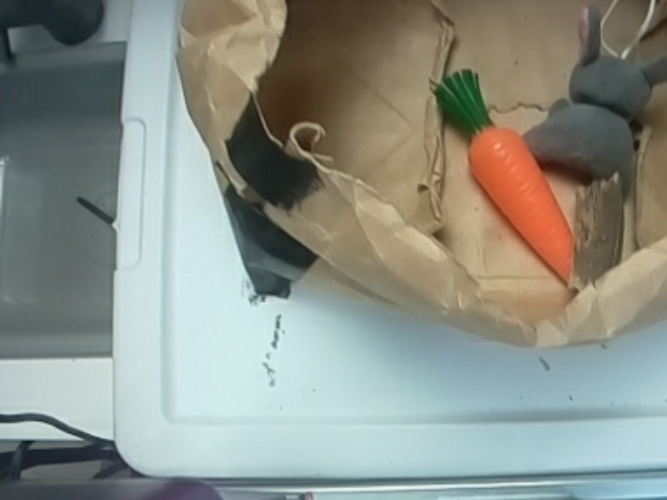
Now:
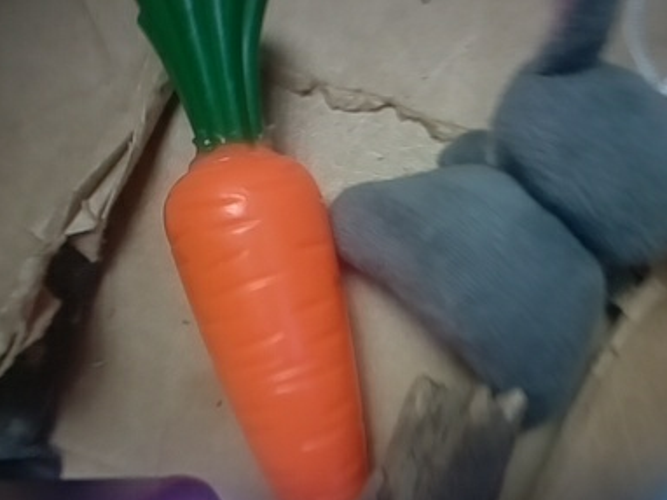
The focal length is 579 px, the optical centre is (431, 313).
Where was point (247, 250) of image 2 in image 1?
[507, 158]
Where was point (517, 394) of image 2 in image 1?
[616, 173]
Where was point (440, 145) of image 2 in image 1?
[545, 112]
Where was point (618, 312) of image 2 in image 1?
[638, 141]
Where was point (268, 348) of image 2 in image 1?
[524, 190]
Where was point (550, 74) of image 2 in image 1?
[586, 65]
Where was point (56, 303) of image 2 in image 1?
[435, 210]
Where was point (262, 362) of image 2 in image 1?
[524, 196]
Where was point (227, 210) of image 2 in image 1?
[495, 146]
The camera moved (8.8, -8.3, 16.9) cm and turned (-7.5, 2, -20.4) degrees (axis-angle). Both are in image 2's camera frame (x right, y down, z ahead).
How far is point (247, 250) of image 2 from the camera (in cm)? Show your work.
Same point in image 1: (507, 158)
Lens distortion: small
With the camera's turn undone = (507, 158) rotated by (7.5, -2, 20.4) degrees = (554, 111)
Parallax in x = 554 − 247 = 307 px
Pixels from centre = 554 − 431 = 123 px
Depth = (focal length × move right − pixels from centre × move ahead) / parallax = (579 × 8.8 − 123 × 16.9) / 307 = (5095.2 − 2078.7) / 307 = 3016.5 / 307 = 9.8 cm
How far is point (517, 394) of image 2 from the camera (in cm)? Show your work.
Same point in image 1: (616, 173)
Lens distortion: small
With the camera's turn undone = (616, 173) rotated by (7.5, -2, 20.4) degrees = (651, 166)
Parallax in y = 166 − 394 = -228 px
Pixels from centre = 166 − 313 = -147 px
Depth = (focal length × move down − pixels from centre × move ahead) / parallax = (579 × (-8.3) − (-147) × 16.9) / (-228) = (-4805.7 − (-2484.3)) / (-228) = -2321.4 / (-228) = 10.2 cm
